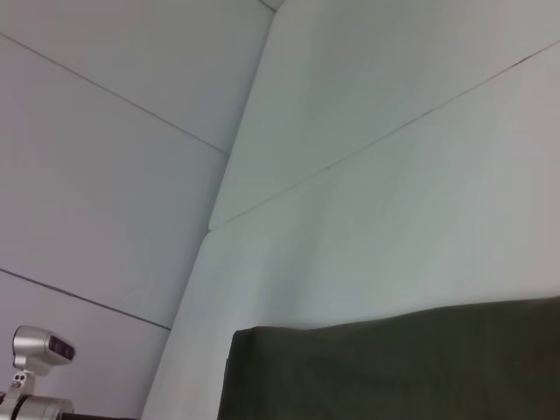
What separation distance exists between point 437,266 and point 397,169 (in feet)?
0.497

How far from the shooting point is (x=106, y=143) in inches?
41.98

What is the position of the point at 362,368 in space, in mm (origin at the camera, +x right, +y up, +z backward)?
(68, -138, -468)

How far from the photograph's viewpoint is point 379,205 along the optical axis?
1.926 ft

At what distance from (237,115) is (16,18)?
1.578 feet

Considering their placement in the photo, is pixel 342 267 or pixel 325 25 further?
pixel 325 25

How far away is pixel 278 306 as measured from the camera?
68.9cm

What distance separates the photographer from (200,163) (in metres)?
1.164

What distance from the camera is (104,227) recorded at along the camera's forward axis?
3.378ft

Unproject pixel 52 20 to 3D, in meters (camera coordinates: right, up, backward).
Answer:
(-0.464, 0.381, -1.066)

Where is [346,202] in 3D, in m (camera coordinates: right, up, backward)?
(0.075, 0.011, -0.653)

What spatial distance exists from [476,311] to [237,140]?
0.858 meters

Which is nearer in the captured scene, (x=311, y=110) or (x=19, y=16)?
(x=311, y=110)

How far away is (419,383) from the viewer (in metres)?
0.407

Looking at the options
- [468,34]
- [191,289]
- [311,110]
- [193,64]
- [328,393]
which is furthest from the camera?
[193,64]

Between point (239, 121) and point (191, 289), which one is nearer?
point (191, 289)

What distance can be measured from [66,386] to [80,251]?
0.239 m

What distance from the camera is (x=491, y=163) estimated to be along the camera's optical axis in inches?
18.37

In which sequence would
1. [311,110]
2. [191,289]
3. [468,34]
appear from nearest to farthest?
[468,34] → [311,110] → [191,289]

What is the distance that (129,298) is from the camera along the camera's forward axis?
1.025 metres

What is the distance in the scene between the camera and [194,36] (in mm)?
1222

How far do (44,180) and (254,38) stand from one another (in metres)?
0.610

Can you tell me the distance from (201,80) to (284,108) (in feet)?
1.004
